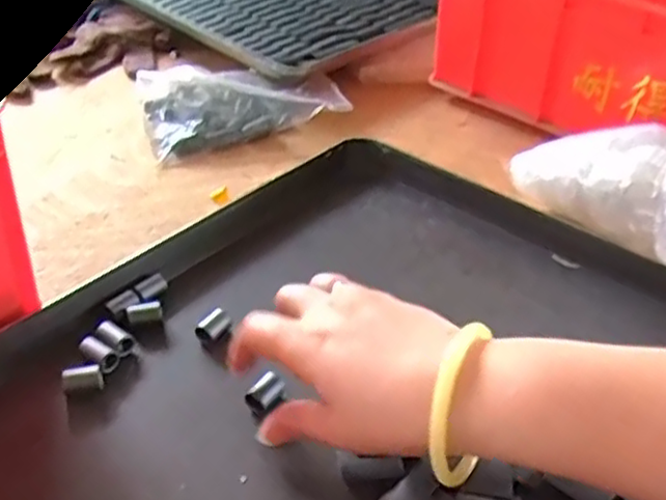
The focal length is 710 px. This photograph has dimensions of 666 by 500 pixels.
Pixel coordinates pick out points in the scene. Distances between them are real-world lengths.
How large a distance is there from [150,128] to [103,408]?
293mm

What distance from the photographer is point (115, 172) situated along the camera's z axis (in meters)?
0.577

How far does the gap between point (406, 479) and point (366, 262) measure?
194mm

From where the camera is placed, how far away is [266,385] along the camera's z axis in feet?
1.236

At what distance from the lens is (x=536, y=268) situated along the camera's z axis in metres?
0.510

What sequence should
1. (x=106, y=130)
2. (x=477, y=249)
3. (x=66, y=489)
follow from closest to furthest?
(x=66, y=489)
(x=477, y=249)
(x=106, y=130)

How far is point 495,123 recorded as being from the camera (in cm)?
67.8

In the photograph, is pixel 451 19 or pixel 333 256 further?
pixel 451 19

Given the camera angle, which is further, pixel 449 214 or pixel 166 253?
pixel 449 214

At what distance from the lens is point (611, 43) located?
593mm

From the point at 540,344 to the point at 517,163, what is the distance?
0.293 m

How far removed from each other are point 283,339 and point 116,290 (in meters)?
0.159

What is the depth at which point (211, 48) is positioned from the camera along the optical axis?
757 millimetres

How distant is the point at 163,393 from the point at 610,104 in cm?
44.6

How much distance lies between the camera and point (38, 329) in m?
0.409

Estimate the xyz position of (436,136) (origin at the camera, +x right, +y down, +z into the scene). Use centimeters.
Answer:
(9.7, -10.6, 66.3)

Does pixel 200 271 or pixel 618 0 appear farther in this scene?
pixel 618 0

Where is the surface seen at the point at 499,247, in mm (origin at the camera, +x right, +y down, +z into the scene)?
(124, -2, 528)

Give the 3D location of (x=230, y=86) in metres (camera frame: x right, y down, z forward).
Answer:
(-0.095, -0.152, 0.661)

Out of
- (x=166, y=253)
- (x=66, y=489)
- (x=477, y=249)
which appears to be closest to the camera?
(x=66, y=489)

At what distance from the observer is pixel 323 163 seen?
572 mm

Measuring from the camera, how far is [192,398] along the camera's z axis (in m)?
0.395

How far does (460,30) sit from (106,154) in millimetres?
342
